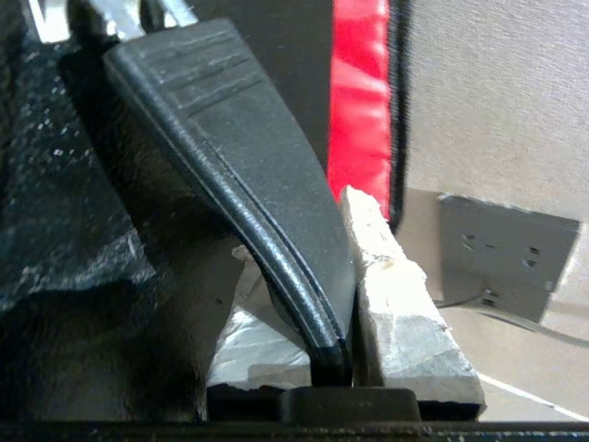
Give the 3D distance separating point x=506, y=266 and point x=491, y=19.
approx 21.7 cm
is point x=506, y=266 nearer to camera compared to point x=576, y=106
No
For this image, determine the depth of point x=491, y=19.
19.1 cm or so.
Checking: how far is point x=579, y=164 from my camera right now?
That's 23.2 cm.
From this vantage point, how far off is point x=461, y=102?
Looks like 23.4 cm.
